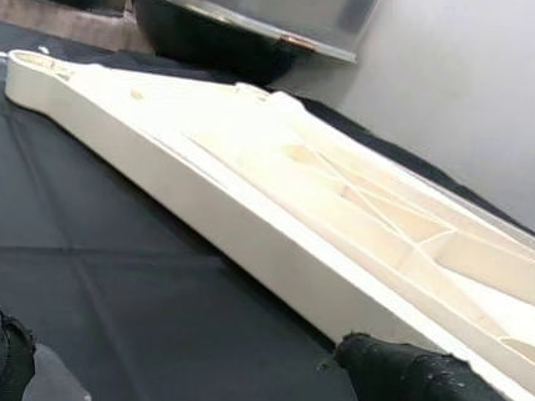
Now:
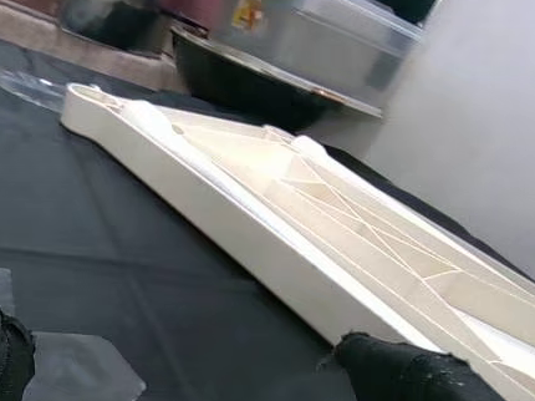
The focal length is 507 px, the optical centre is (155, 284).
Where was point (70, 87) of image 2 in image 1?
[12, 55]
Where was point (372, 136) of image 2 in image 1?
[348, 83]
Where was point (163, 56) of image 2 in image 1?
[125, 13]
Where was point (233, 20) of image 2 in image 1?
out of view
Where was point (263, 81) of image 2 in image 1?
[228, 32]
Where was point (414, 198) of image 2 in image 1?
[395, 147]
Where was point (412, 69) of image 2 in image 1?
[386, 7]
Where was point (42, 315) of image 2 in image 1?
out of view
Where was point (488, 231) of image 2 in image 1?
[473, 176]
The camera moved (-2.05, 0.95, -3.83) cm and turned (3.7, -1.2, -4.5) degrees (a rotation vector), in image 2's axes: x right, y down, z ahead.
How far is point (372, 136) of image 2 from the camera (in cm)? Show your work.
Match in image 1: (348, 83)
Lens distortion: small
With the camera's turn undone = (348, 83) rotated by (-3.7, 1.2, 4.5) degrees = (370, 134)
Disparity in x = 370 - 372 = -2 px, too small to triangulate
Depth ≈ 95.1 cm
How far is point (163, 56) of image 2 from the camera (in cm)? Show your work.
Match in image 1: (125, 13)
Lens distortion: small
With the camera's turn undone = (125, 13) rotated by (-3.7, 1.2, 4.5) degrees = (156, 53)
Disparity in x = 156 - 163 = -7 px, too small to triangulate
Depth ≈ 108.0 cm
